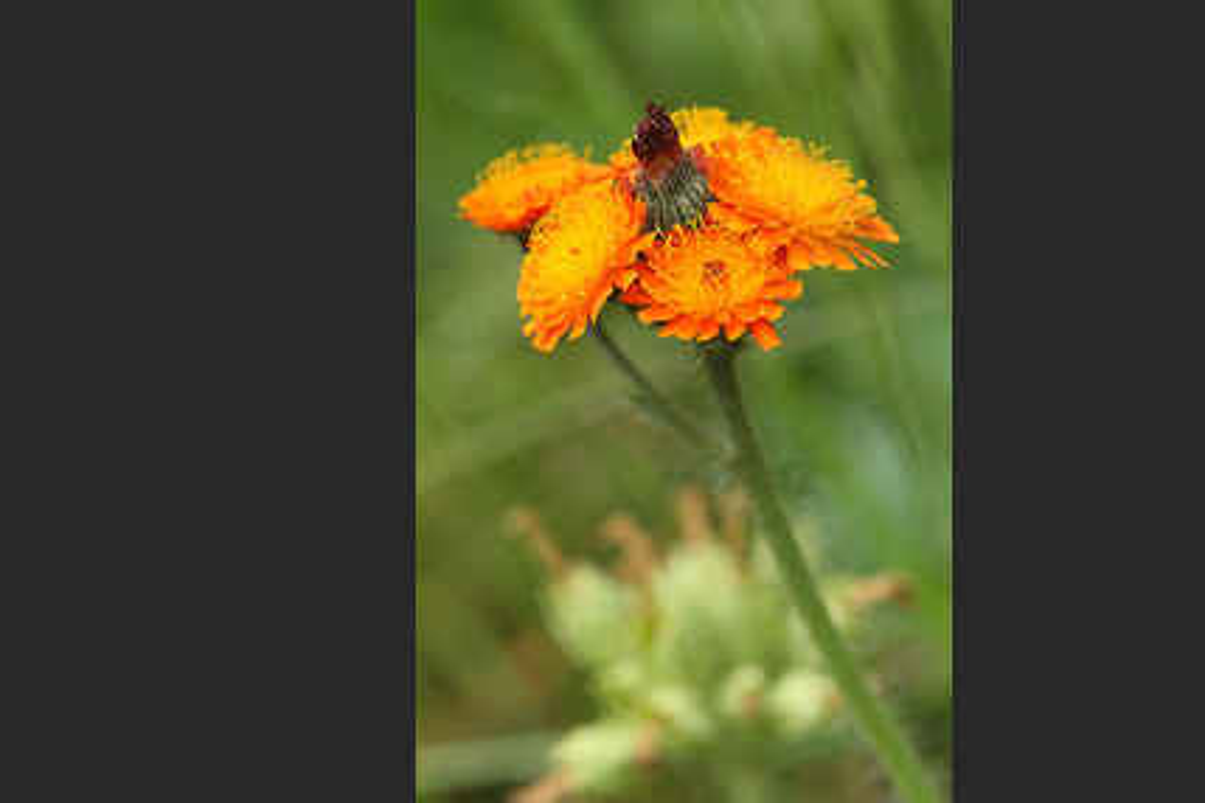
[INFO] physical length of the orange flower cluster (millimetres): 42
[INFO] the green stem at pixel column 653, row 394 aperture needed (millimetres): 2
